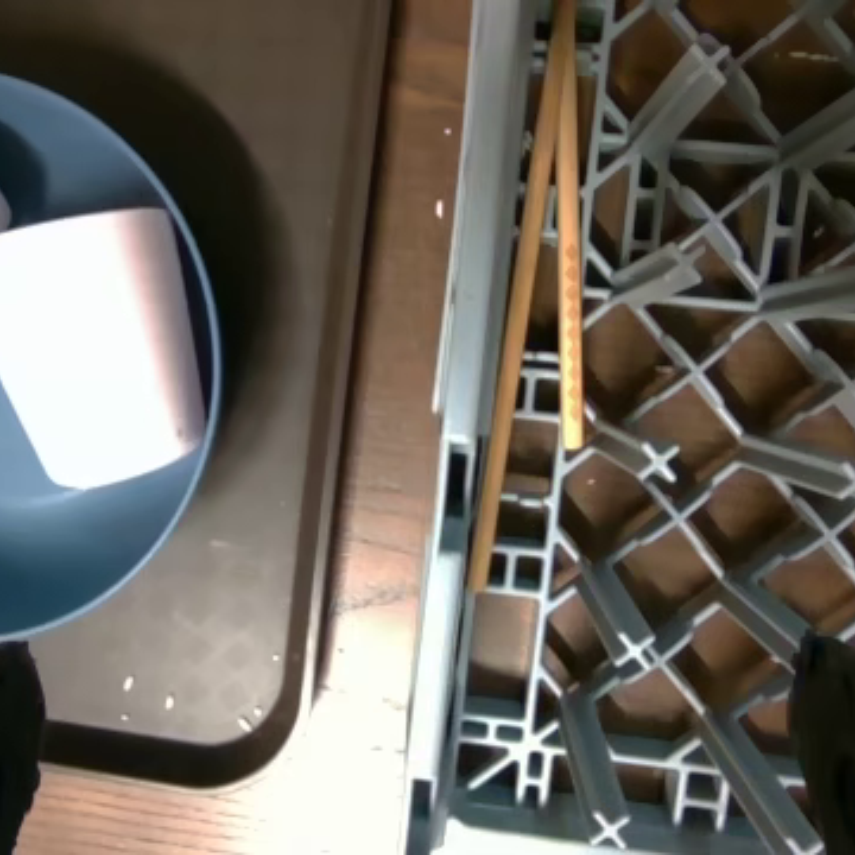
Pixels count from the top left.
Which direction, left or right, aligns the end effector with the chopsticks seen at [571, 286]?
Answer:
Right
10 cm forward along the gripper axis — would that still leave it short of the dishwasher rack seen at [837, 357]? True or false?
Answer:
True
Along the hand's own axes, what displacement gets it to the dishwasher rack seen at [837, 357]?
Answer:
Right by 16.0 cm; down by 2.4 cm; forward by 19.6 cm
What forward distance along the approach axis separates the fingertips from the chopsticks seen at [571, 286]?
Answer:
About 16.5 cm
